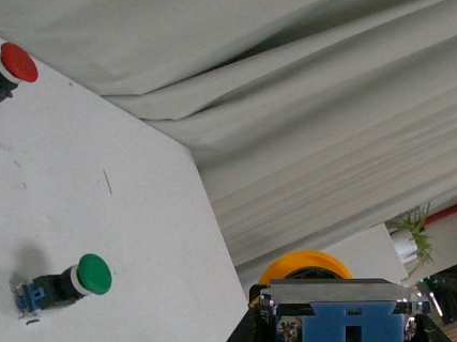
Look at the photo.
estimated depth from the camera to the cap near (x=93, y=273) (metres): 0.369
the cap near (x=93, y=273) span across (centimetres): 3.4
